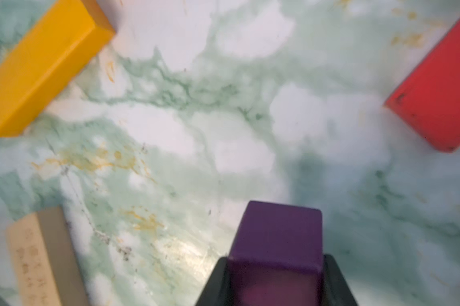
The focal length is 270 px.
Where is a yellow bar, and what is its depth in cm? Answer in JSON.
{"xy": [71, 32], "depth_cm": 14.3}
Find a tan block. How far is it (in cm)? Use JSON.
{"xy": [55, 301], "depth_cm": 13.5}
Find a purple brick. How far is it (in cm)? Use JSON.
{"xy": [275, 256], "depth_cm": 8.2}
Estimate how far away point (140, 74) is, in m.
0.149
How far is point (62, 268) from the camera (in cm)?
14.2
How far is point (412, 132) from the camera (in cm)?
11.9
